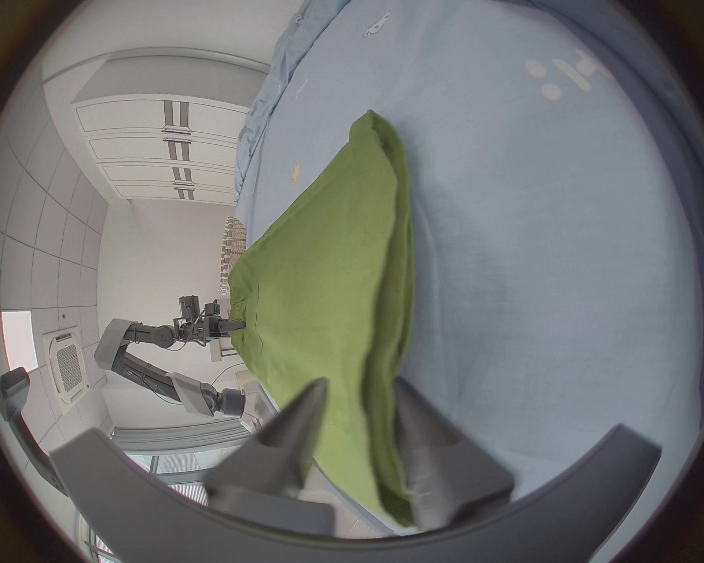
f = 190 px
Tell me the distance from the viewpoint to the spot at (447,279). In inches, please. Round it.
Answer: About 3in from the camera.
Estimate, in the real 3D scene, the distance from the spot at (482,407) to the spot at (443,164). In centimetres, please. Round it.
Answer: It's about 12cm.
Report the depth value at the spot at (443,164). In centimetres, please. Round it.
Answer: Around 9cm.
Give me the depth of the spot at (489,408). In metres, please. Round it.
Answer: Roughly 0.07m.
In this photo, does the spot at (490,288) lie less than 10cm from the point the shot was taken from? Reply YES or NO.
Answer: YES
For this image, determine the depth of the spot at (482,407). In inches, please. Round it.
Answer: Roughly 3in.
